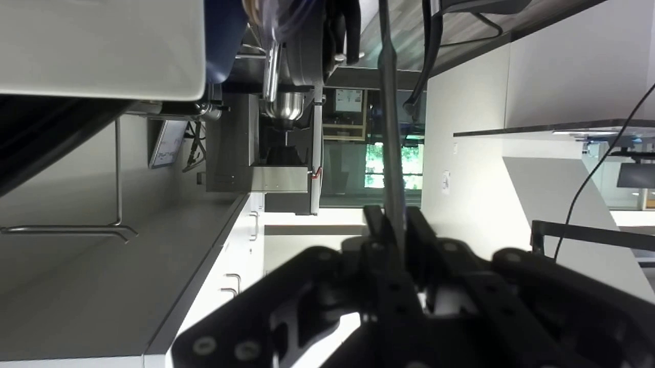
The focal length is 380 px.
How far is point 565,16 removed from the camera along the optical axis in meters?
3.133

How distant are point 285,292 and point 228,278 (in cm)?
74.7

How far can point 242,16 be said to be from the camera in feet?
1.116

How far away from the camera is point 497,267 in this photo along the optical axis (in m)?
0.118

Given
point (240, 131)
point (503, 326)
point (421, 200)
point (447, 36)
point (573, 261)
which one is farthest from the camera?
point (421, 200)

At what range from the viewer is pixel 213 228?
975mm

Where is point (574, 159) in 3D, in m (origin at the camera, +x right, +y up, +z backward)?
(2.601, 0.279, -3.950)

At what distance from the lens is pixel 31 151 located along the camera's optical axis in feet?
0.580

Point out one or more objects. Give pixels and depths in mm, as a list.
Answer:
- knife [391, 128]: 167 mm

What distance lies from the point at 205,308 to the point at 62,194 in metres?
0.480

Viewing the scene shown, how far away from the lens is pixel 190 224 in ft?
3.468

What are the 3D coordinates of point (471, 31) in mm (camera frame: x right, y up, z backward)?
(1436, 1546, -3757)

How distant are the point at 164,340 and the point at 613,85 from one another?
3274 millimetres

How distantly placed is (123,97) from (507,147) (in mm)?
4398

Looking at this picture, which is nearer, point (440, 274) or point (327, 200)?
point (440, 274)

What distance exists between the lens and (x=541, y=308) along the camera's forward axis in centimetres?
10.9

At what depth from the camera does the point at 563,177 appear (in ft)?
12.674

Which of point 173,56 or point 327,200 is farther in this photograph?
point 327,200
